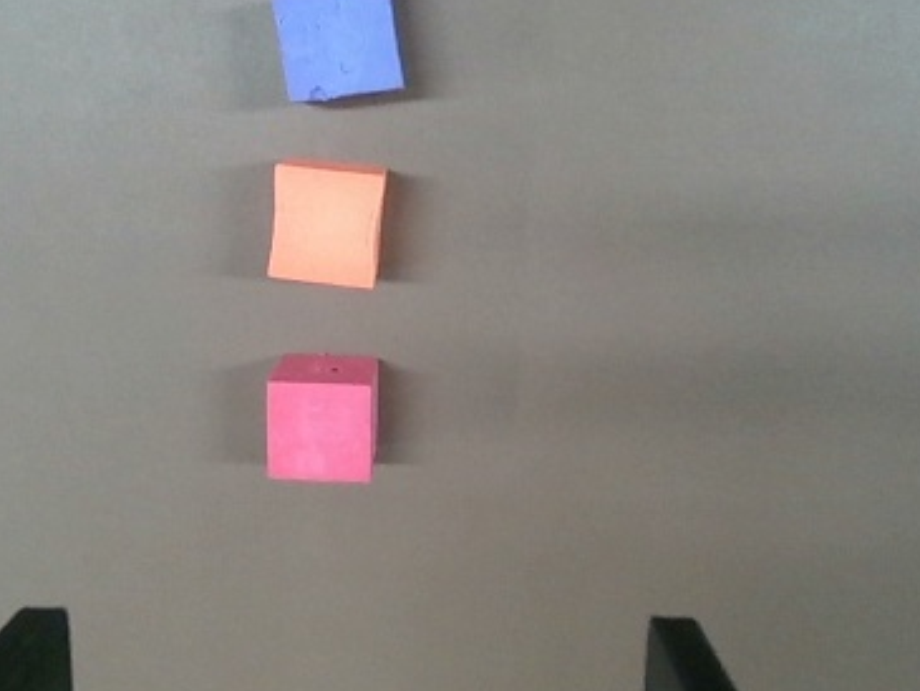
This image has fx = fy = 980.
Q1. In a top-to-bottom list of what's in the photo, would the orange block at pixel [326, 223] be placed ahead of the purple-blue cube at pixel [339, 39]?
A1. no

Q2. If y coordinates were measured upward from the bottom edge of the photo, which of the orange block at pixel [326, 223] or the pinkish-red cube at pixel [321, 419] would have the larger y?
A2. the orange block

